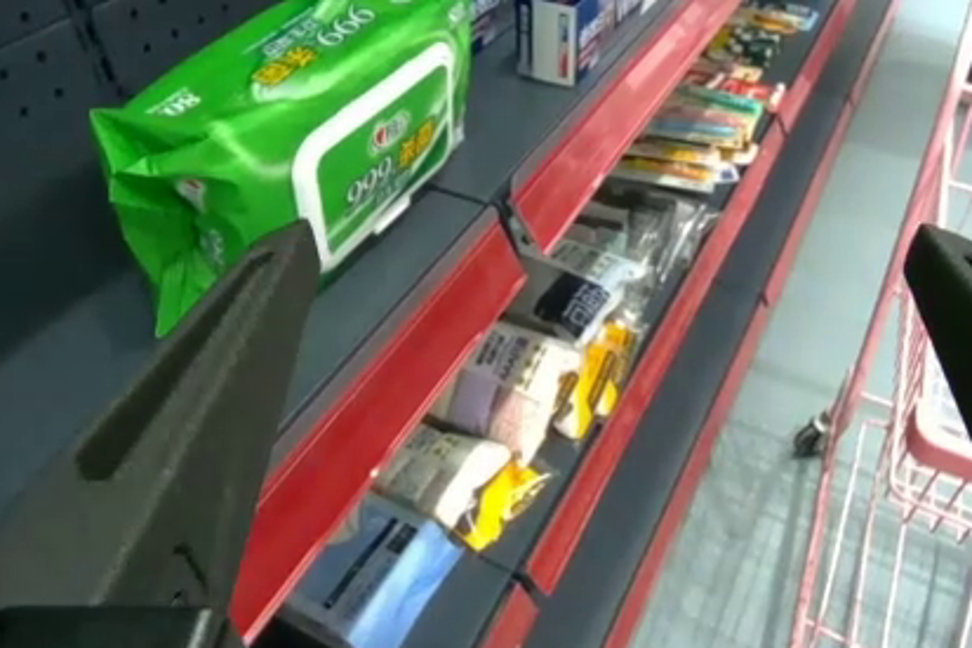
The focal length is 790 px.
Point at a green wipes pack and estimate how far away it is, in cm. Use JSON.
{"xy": [295, 126], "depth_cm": 31.3}
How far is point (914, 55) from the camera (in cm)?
231.7
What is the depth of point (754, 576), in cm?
121.4
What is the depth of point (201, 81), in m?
0.326
